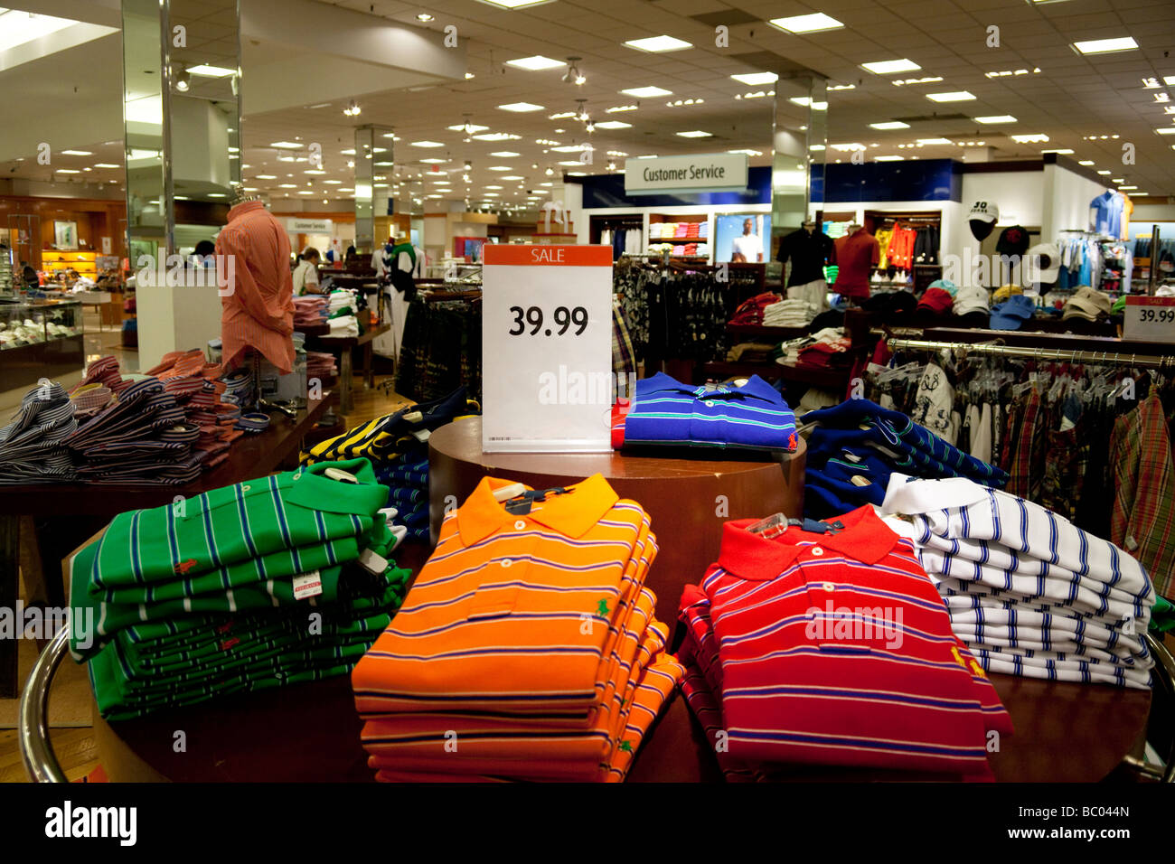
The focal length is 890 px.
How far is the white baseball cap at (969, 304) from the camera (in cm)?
524.2
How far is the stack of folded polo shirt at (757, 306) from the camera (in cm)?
653.1
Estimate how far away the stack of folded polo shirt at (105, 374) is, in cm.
353.7
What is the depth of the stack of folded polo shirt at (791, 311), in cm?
605.5
